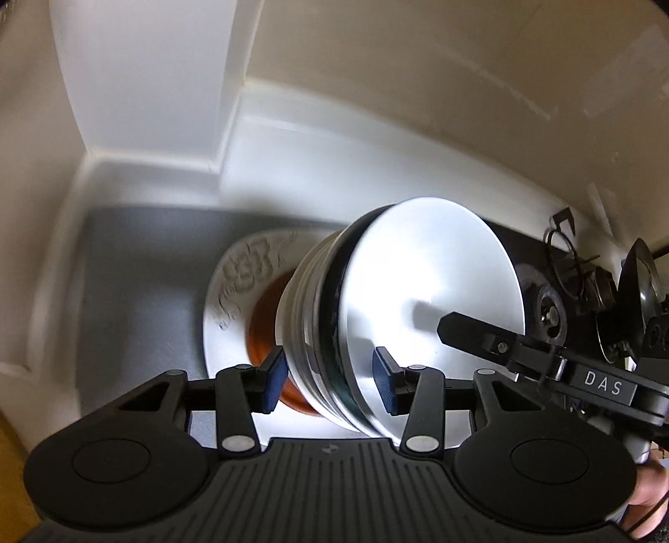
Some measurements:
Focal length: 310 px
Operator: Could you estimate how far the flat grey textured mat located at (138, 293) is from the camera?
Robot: Roughly 25.0cm.
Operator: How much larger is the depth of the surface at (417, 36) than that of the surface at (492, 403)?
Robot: About 18.8cm further away.
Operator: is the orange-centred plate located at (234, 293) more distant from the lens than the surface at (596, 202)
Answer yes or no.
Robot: No.
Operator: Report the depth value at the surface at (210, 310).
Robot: About 25.0cm from the camera.
